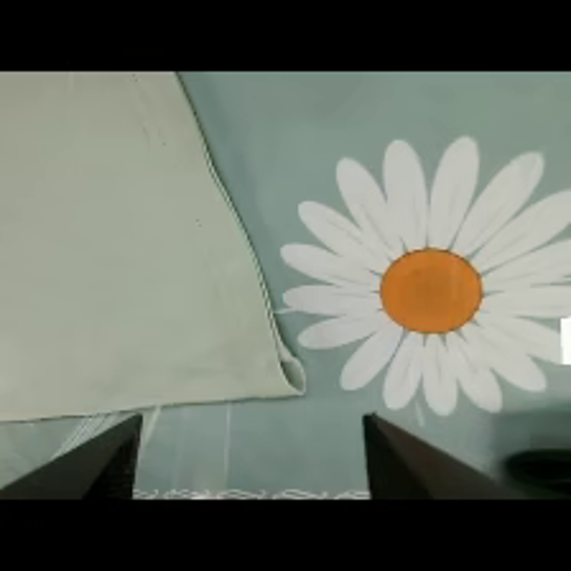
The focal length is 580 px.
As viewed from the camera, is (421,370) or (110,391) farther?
(110,391)

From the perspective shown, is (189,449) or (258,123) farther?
(189,449)

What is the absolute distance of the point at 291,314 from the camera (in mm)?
258

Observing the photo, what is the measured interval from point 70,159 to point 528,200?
18.6 centimetres

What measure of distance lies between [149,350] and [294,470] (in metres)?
0.10

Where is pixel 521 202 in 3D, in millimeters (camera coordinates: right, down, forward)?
(97, -41, 207)

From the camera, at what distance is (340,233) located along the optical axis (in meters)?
0.23

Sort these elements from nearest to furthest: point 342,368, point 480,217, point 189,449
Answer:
point 480,217, point 342,368, point 189,449

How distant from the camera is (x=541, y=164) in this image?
0.20 m

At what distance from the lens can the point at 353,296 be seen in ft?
0.80

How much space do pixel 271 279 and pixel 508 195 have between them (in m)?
0.10

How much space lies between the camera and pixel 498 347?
0.23 m

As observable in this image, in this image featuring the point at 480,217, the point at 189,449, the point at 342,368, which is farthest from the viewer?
the point at 189,449

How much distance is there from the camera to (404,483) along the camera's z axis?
6.32 inches

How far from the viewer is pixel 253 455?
30.9 cm

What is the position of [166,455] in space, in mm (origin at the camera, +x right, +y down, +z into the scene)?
(-45, 77, 328)

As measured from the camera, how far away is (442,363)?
0.25 metres

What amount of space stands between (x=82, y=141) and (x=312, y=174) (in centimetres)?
10.1

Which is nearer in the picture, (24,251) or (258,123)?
(258,123)

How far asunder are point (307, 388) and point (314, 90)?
0.435ft

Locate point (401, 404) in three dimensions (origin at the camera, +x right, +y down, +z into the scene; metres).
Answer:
(0.069, 0.038, 0.261)

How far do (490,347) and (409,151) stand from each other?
8.6 cm

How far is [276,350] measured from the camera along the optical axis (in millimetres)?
270
